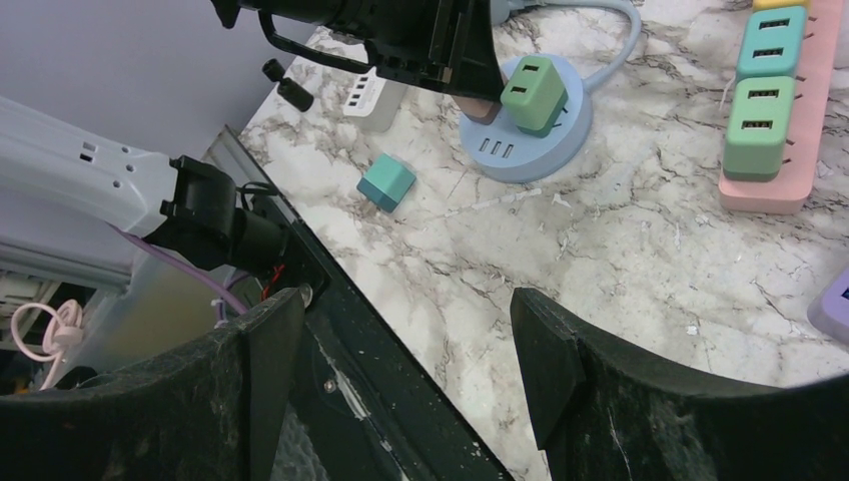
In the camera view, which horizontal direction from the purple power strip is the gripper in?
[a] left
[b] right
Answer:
[a]
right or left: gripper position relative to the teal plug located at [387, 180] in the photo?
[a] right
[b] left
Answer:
[a]
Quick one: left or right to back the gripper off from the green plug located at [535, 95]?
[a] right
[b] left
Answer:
[b]
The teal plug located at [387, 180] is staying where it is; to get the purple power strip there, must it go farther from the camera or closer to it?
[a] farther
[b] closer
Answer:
[a]
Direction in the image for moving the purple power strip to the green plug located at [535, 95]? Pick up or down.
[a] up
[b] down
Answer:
[a]
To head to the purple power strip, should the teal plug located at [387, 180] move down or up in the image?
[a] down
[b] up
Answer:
[a]
